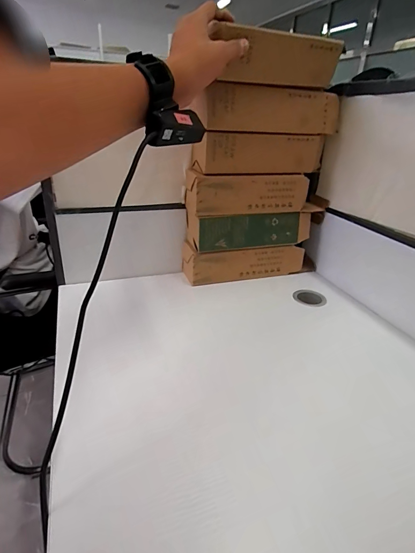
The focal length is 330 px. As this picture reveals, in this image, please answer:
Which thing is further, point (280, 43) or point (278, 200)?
point (278, 200)

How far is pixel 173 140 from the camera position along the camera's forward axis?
14.07 inches

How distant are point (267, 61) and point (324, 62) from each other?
0.331 feet

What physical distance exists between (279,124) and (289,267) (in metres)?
0.272

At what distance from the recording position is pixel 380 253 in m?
0.668

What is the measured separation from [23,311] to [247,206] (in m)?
0.728

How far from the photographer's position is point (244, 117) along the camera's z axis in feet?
1.691

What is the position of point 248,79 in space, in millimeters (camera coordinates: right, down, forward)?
(60, -286, 486)

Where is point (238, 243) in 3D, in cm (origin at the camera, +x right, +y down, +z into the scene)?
(5.6, -6.0, 61.0)

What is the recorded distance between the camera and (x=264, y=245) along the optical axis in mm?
634

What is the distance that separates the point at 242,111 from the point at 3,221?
69.3 cm

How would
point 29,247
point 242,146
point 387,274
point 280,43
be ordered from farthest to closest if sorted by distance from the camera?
point 29,247
point 387,274
point 242,146
point 280,43

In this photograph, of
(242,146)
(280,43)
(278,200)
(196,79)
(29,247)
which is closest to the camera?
(196,79)

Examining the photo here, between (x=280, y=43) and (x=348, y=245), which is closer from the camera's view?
(x=280, y=43)

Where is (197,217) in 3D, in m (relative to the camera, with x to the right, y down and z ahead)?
(-0.017, -0.101, 0.572)

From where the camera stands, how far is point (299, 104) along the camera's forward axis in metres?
0.543

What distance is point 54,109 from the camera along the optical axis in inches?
10.48

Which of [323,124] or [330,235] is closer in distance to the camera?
[323,124]

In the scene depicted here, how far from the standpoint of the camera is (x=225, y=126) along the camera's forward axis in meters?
0.511

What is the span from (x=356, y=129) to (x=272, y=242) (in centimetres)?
23.5

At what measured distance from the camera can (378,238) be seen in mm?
652

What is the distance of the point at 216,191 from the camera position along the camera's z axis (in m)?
0.560

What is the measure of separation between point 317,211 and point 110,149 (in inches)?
15.74
